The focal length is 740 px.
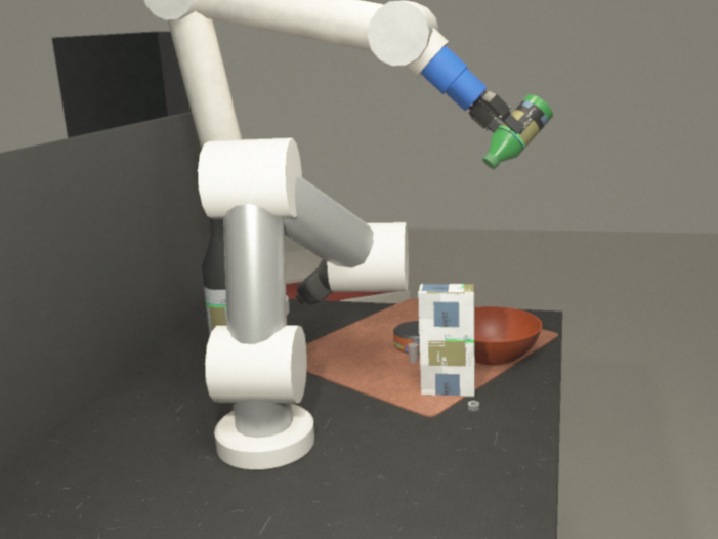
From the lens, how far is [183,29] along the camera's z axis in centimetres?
140.7

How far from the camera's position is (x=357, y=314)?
1.577 metres

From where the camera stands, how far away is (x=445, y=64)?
1313mm

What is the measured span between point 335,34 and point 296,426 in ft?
2.336

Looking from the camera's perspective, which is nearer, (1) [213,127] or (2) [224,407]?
(2) [224,407]

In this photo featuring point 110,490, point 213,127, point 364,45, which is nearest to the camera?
point 110,490

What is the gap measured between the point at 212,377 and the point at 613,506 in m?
1.872

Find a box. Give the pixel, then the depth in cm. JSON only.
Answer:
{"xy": [447, 339], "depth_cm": 116.6}

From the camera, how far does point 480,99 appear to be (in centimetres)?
130.5

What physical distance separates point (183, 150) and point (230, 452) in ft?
2.443

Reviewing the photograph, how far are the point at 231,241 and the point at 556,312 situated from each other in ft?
2.615

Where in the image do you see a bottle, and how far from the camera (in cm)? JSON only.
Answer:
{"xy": [512, 141], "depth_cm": 132.2}

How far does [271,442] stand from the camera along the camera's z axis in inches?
40.17

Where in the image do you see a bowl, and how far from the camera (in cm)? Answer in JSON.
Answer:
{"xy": [503, 330], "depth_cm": 137.9}

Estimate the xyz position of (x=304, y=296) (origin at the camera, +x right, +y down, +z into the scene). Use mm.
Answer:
(-96, 48, 1314)

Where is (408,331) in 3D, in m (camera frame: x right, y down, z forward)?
(0.091, 0.115, 1.371)

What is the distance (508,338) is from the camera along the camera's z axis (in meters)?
1.367

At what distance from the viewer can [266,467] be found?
39.92 inches

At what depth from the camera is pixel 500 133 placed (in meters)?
1.330
